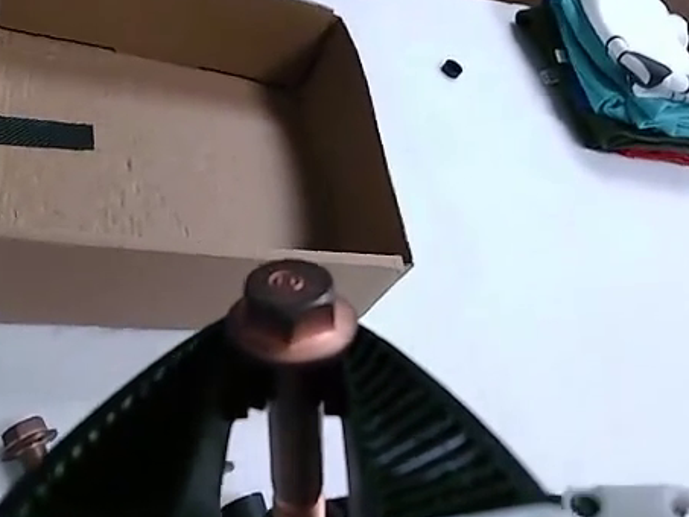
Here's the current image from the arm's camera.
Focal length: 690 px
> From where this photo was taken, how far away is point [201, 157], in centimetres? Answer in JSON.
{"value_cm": 38.2}
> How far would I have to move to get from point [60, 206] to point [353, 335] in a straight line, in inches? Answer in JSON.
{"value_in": 10.0}
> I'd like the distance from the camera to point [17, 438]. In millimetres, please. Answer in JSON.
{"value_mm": 252}
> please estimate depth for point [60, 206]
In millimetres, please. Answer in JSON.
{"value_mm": 328}
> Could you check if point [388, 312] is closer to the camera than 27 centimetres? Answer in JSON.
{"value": false}
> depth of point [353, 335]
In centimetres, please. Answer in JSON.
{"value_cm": 11.8}
